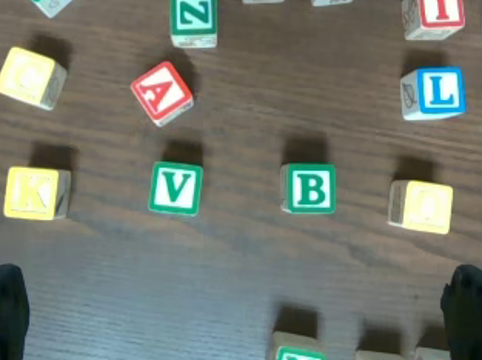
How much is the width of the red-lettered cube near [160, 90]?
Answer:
1.2 inches
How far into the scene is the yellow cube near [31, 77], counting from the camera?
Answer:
12.2 inches
